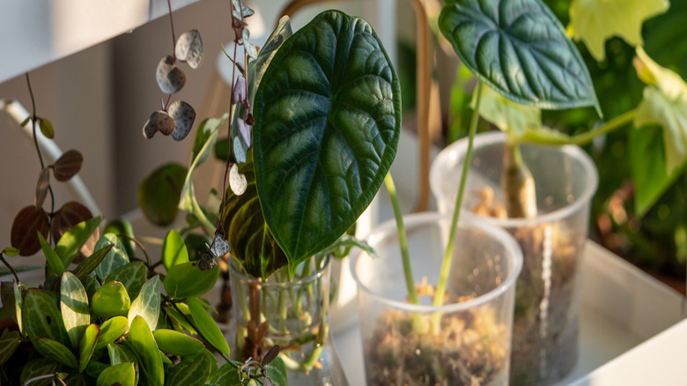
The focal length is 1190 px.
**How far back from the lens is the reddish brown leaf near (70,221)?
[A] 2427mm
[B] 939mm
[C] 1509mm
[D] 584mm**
D

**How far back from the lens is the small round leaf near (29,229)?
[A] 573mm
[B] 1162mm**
A

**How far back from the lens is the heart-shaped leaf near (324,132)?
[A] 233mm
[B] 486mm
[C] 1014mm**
B

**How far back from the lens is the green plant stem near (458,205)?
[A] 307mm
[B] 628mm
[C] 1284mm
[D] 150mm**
B

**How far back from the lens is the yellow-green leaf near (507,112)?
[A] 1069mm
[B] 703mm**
B

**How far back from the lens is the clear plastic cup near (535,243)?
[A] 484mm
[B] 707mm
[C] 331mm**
B

